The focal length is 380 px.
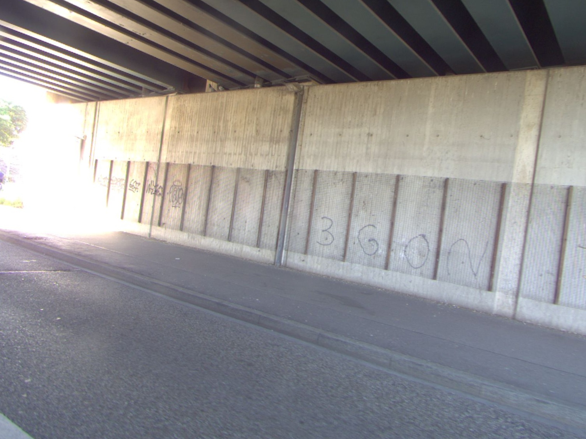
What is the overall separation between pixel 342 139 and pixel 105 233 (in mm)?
8733

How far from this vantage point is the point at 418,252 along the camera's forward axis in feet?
25.6

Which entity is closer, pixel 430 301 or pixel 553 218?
pixel 553 218

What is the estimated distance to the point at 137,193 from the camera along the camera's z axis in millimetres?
13689

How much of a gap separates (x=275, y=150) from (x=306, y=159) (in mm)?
1062

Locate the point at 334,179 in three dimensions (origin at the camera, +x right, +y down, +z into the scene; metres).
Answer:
(1.00, -0.91, 9.12)

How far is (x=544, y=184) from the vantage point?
655 centimetres

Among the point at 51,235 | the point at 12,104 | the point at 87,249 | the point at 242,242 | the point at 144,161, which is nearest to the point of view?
the point at 87,249

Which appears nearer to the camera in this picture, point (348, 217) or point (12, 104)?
point (348, 217)

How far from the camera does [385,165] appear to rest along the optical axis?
8371 millimetres

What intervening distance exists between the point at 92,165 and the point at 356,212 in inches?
456

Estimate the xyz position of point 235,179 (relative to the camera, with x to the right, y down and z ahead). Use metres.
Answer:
(-1.59, -1.07, 11.03)

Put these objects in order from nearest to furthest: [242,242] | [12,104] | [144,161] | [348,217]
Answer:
[348,217] → [242,242] → [144,161] → [12,104]

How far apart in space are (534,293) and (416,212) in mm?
2625

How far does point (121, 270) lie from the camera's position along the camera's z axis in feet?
25.2

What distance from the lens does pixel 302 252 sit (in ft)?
31.3

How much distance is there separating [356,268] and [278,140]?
12.7 feet

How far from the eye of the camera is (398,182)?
318 inches

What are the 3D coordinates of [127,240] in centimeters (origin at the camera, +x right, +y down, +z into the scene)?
(-501, 61, 1222)

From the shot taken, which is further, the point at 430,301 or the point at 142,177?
the point at 142,177

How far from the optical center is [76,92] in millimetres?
17229

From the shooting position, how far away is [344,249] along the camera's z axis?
8.83m

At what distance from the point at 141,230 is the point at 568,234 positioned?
12136 millimetres
